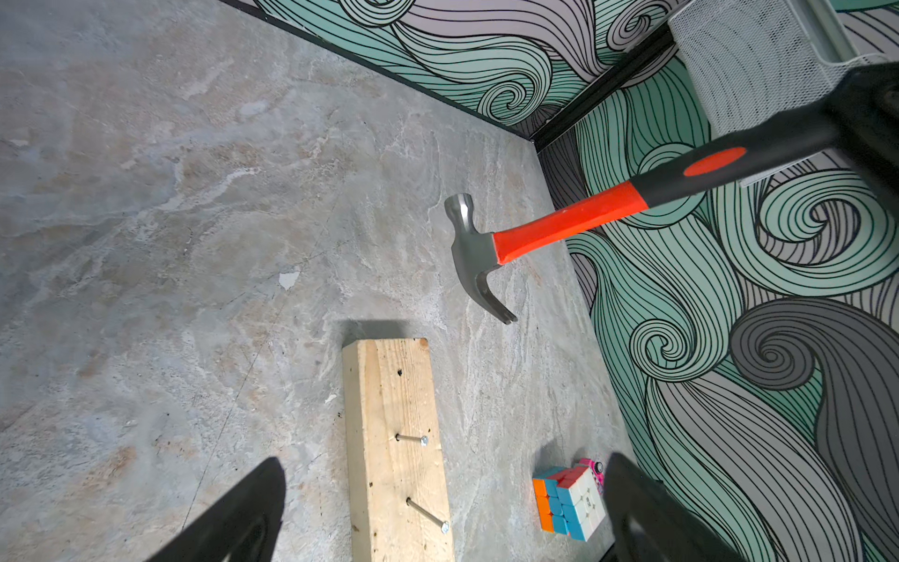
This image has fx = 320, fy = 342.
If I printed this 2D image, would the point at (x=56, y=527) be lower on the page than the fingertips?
yes

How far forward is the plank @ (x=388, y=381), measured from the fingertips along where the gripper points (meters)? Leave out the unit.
0.157

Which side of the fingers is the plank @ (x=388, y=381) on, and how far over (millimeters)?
49 to the left

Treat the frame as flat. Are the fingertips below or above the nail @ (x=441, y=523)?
above

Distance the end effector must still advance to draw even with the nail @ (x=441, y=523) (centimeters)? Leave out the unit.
8.6

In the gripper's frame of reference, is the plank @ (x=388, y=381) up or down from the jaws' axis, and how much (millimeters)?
113 down

